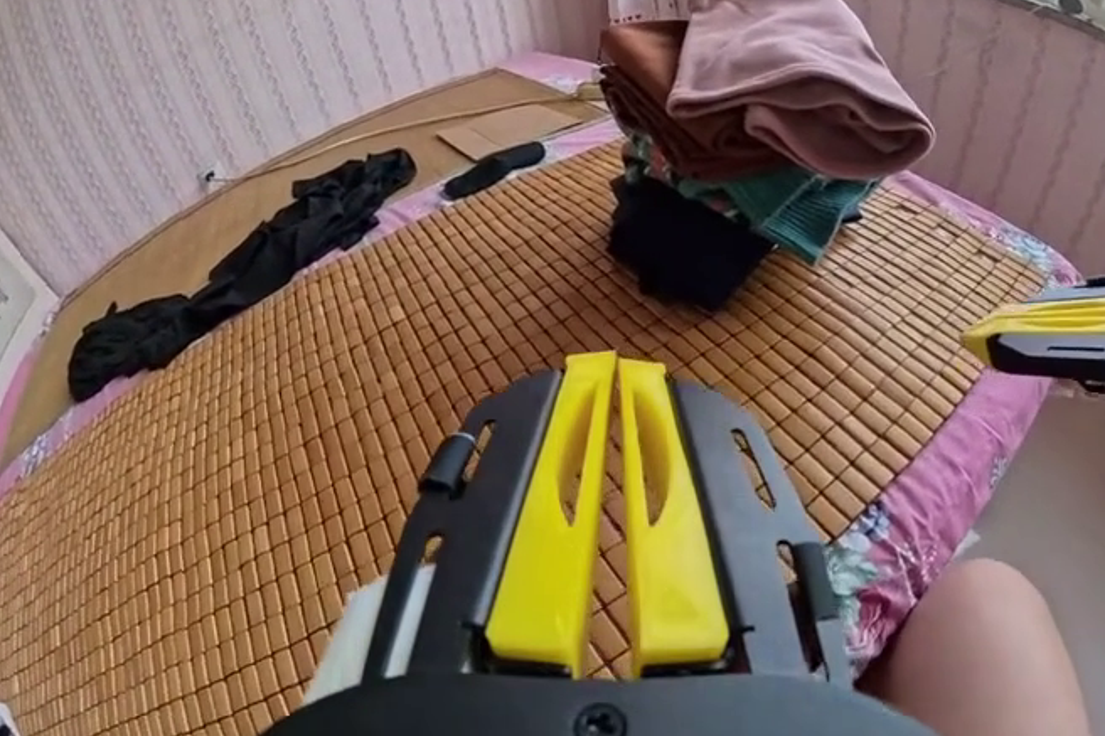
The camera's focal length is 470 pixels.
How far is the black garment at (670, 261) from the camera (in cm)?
63.3
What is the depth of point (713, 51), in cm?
44.2
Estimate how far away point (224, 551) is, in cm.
43.2
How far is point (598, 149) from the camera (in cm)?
100.8
